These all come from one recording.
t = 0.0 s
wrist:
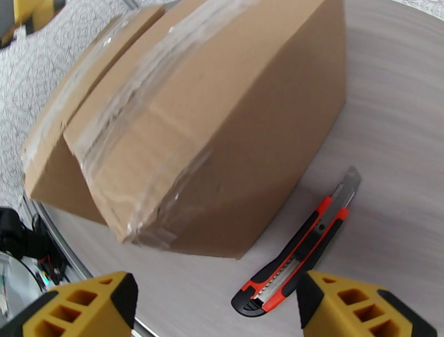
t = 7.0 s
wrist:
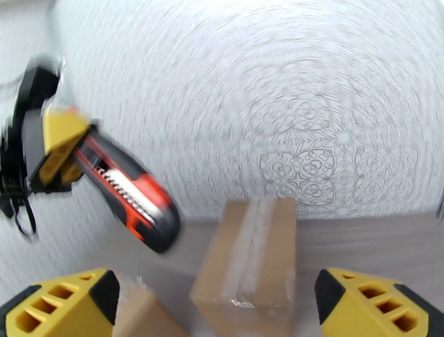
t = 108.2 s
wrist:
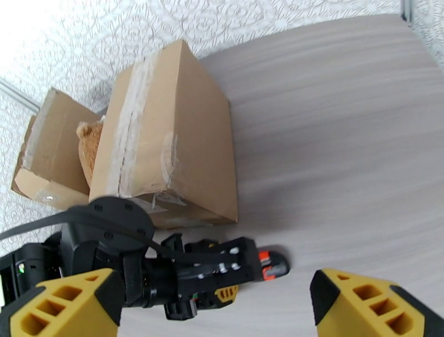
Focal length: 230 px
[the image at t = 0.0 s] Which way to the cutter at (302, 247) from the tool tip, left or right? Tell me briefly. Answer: Right for the cutter at (302, 247).
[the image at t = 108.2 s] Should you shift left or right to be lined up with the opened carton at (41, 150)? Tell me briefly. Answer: Left, I think.
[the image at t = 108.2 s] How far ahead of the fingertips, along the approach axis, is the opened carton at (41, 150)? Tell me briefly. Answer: Something like 10.5 inches.
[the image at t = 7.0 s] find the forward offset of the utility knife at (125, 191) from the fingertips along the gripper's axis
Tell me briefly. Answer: It's 2.8 inches.
